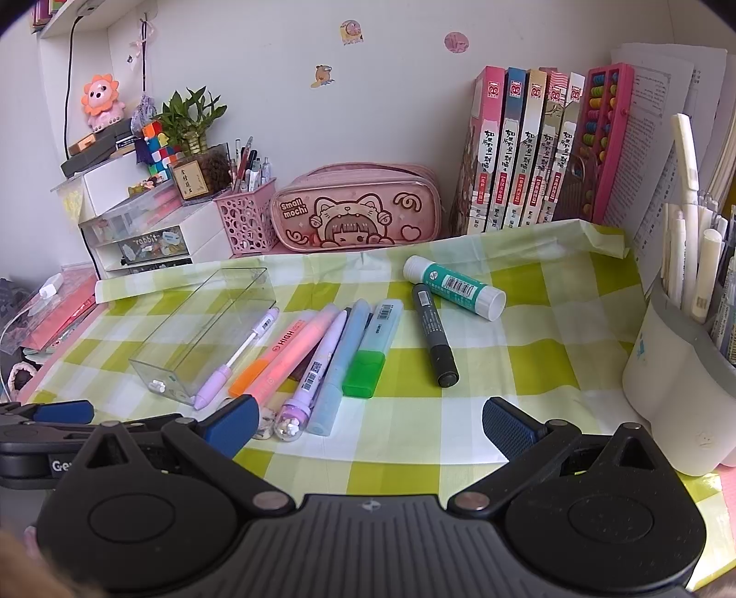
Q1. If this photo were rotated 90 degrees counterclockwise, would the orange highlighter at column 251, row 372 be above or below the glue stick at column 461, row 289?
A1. below

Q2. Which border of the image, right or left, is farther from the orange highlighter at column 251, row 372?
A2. right

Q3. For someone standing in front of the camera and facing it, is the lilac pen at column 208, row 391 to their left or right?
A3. right

